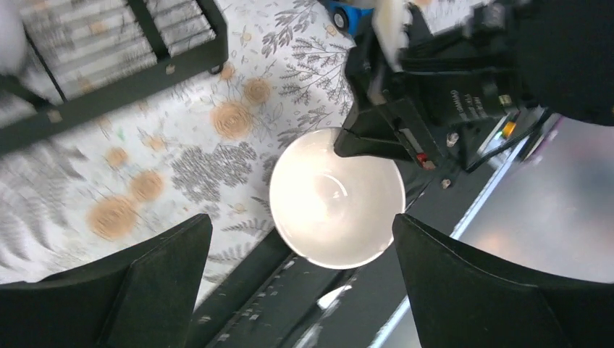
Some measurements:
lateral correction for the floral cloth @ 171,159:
left
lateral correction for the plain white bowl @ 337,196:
right
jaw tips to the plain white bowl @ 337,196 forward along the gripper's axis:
10.2 cm
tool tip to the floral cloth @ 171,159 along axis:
12.9 cm
